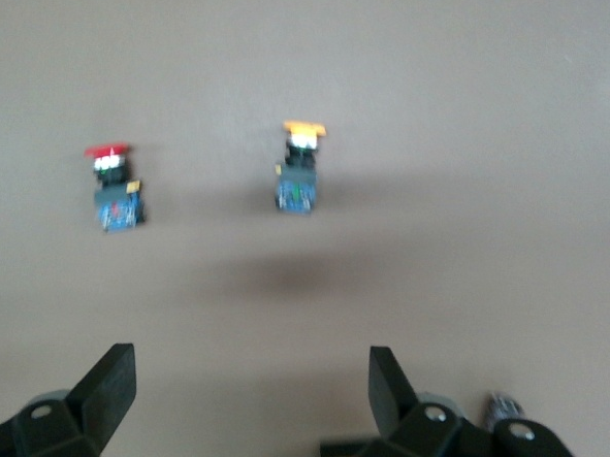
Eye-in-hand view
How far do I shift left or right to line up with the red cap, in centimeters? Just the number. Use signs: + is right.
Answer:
-13.9
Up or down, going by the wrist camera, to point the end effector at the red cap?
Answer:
up
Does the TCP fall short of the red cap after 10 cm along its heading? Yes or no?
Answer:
Yes.
